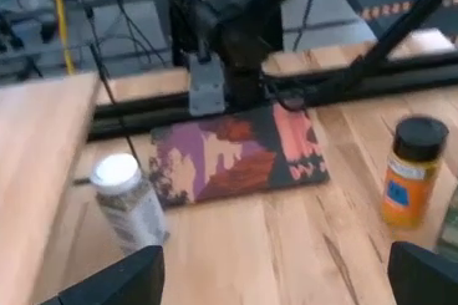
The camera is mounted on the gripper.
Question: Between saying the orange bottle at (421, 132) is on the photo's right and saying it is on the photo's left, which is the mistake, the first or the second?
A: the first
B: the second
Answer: B: the second

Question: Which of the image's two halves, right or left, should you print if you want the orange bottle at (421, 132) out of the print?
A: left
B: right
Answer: A: left

